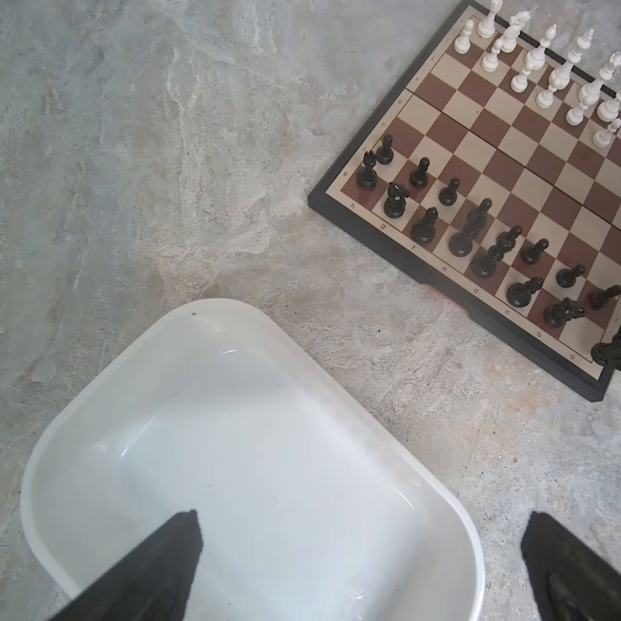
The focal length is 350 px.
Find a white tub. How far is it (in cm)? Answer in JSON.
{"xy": [60, 430], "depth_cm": 19.2}
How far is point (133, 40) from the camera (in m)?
0.338
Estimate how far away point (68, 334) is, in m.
0.267
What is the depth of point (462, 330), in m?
0.300
